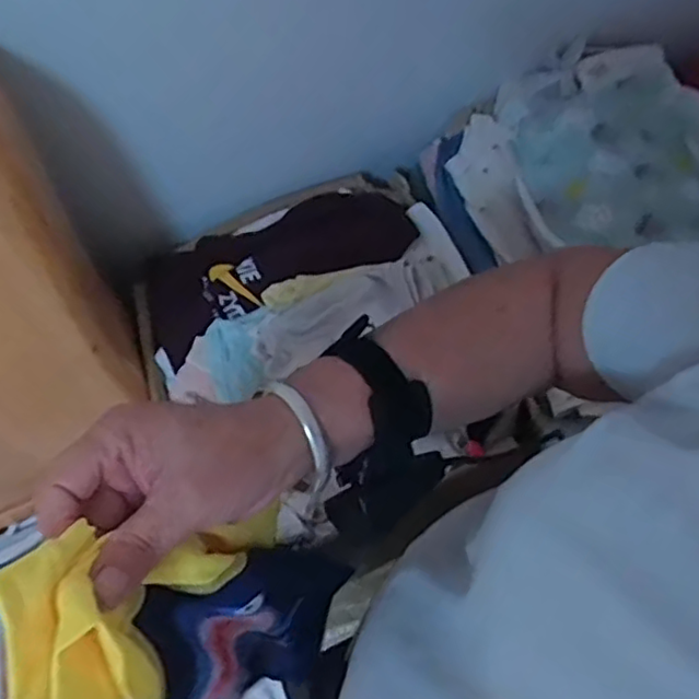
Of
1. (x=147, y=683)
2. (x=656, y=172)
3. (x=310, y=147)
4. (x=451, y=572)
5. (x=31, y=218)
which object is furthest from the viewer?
(x=310, y=147)

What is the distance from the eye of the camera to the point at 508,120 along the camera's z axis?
2.576 feet

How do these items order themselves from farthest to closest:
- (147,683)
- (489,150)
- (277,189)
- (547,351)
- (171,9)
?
1. (277,189)
2. (171,9)
3. (489,150)
4. (547,351)
5. (147,683)

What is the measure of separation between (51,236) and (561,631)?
0.48 m

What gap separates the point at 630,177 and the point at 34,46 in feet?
3.81

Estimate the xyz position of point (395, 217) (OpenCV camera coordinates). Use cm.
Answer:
(5.1, -14.6, 78.9)

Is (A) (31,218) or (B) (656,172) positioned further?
(B) (656,172)

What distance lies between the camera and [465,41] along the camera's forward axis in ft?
2.50

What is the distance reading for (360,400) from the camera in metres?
0.36

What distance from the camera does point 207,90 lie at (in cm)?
127.1

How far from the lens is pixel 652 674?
9.38 inches

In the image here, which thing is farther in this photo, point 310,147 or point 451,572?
point 310,147

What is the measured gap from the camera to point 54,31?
130.8cm

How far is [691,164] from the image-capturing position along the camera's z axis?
682mm

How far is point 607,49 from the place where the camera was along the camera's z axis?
750 millimetres

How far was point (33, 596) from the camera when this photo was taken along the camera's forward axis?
0.840 feet

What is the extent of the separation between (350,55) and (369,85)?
0.182ft

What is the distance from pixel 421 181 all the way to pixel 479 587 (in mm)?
618

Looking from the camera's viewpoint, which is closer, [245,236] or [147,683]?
[147,683]

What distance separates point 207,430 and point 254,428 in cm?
2.1

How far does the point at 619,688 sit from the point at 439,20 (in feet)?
2.27

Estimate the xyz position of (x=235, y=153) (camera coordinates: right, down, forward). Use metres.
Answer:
(-0.221, -0.381, 1.388)

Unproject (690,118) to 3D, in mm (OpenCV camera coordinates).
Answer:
(342, -231, 713)
